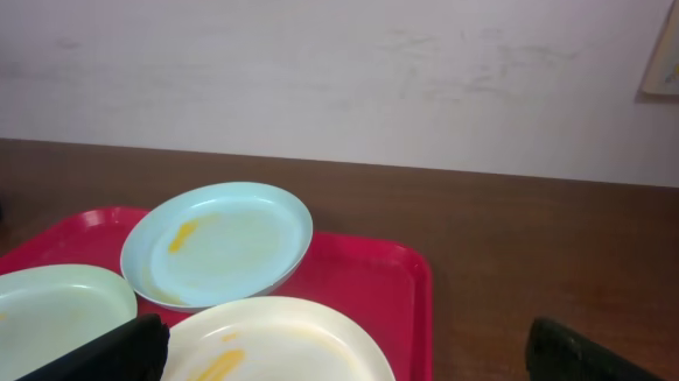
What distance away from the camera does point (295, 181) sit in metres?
0.58

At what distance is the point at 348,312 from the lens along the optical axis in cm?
33.5

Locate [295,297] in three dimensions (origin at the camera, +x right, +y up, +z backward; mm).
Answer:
(-41, -100, -351)

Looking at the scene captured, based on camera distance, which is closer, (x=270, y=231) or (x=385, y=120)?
(x=270, y=231)

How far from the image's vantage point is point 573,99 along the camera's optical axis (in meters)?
0.54

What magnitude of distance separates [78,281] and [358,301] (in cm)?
26.1

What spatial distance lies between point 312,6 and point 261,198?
29.0 cm

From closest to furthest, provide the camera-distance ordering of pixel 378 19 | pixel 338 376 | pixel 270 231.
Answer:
pixel 338 376 < pixel 270 231 < pixel 378 19

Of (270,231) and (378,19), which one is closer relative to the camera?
(270,231)

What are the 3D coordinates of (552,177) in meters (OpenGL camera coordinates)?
(0.341, 0.020, -0.598)

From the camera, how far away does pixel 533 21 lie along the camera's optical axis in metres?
0.50

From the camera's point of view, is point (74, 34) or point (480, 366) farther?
point (74, 34)

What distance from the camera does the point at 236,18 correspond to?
1.856 feet

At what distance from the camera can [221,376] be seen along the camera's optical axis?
0.894ft

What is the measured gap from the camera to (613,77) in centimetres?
51.8

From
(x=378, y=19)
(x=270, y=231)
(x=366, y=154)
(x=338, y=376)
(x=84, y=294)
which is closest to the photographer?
(x=338, y=376)

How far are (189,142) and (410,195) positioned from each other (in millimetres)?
401

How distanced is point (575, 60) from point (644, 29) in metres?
0.08

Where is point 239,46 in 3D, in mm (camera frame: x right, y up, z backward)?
(-153, 222, -584)

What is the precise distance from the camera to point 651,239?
0.45 m

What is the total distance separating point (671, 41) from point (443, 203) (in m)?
0.35

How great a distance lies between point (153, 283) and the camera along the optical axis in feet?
1.17

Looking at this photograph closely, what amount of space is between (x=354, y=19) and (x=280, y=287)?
0.39 metres
